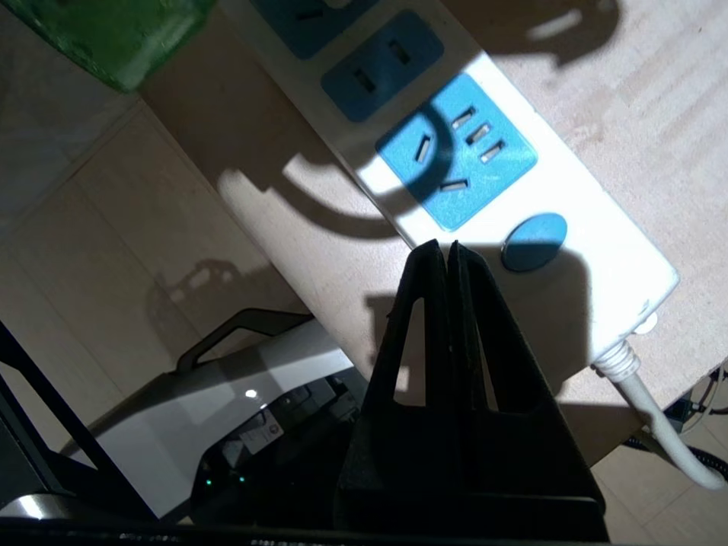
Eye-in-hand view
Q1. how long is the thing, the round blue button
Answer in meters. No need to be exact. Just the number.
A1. 0.02

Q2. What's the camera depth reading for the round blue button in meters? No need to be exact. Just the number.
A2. 0.13

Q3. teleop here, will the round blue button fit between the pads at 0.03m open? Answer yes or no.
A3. yes

